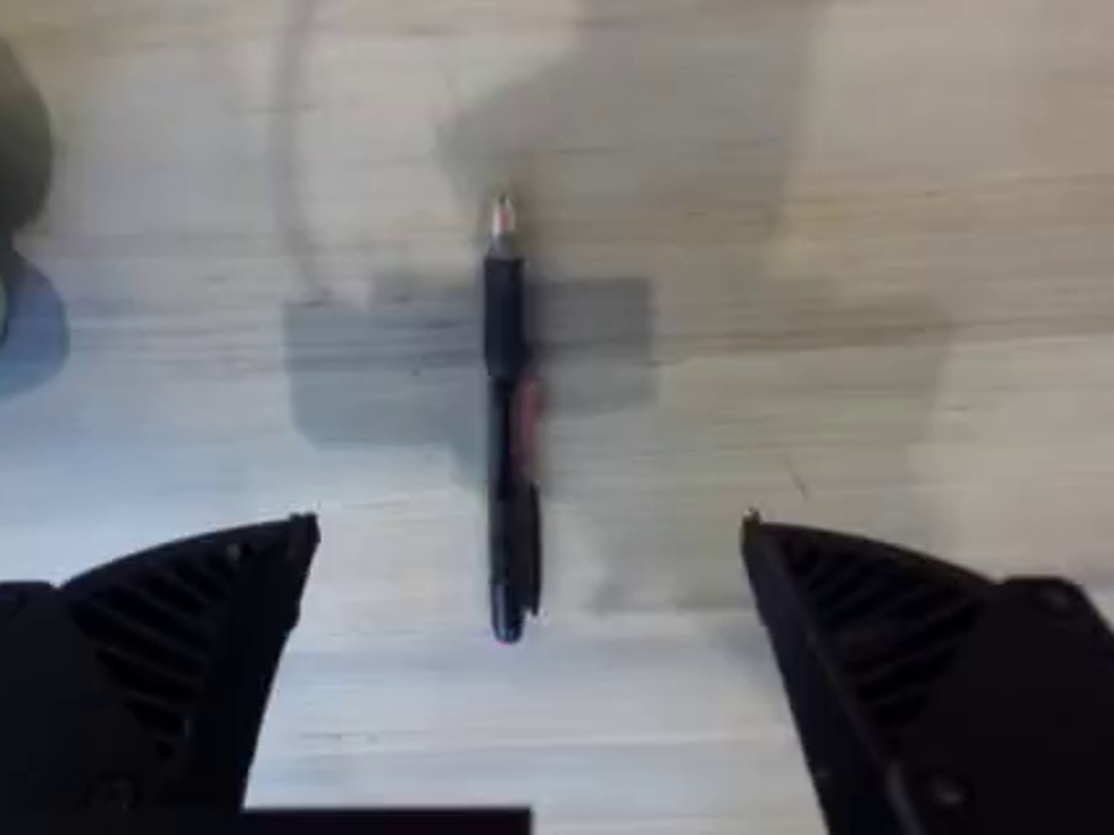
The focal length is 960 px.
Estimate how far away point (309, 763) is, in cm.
34.9
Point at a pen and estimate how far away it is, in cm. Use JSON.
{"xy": [512, 421], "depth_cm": 28.6}
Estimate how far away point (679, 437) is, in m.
0.294
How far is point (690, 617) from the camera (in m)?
0.322
